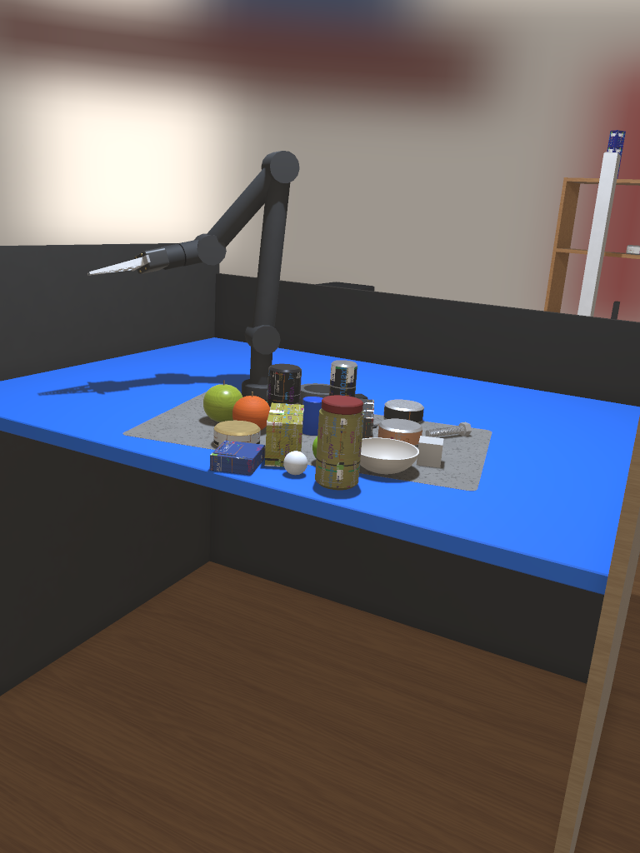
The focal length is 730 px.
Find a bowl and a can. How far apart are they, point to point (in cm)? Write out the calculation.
Bowl: at (387, 451), depth ≈ 130.6 cm
Can: at (237, 432), depth ≈ 129.8 cm
Gap across the image ≈ 27.1 cm
Depth gap = 130.6 − 129.8 = 0.8 cm
Straight-line distance = √(gap across the image² + depth gap²) = √(27.1² + 0.8²) = 27.1 cm
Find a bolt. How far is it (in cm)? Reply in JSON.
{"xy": [460, 431], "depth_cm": 147.8}
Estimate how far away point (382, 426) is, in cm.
140.3
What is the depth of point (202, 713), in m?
1.844
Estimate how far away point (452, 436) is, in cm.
148.4
